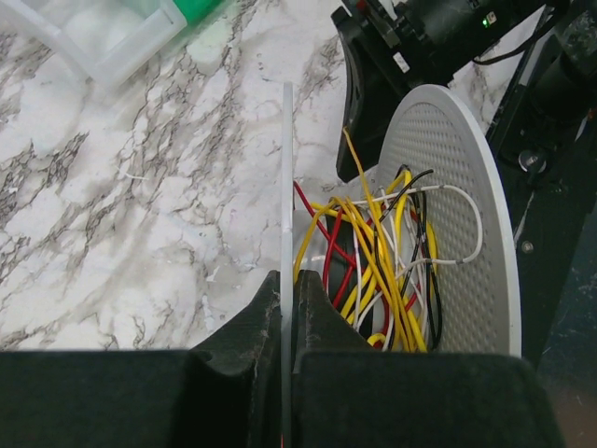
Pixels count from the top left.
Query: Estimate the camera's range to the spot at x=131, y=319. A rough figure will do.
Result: 38 centimeters
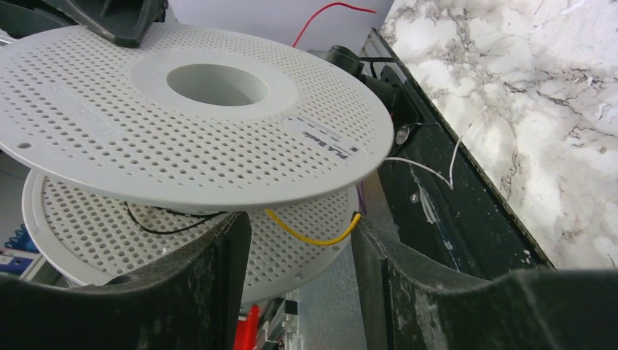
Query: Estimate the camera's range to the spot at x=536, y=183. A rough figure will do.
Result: 24 centimeters
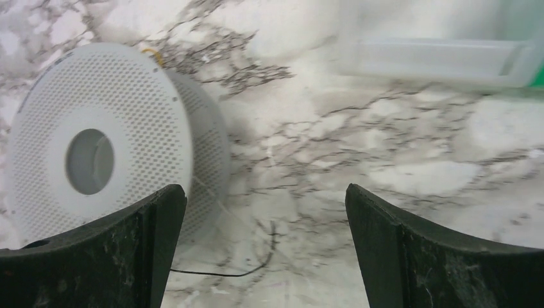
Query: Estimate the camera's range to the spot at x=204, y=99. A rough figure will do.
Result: 27 centimeters
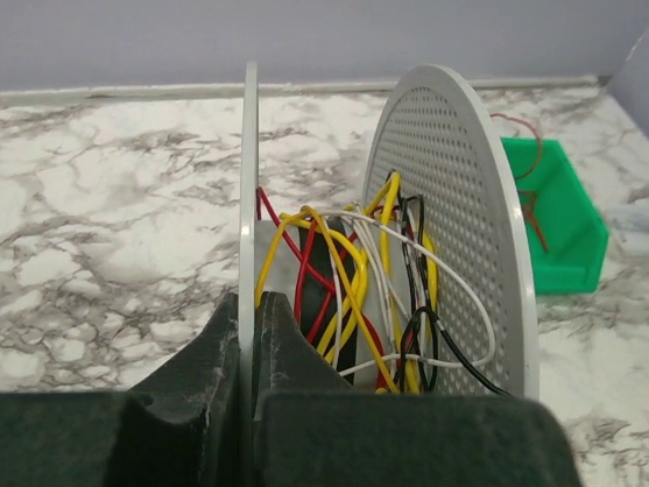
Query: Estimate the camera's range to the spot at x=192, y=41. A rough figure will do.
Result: 64 centimeters
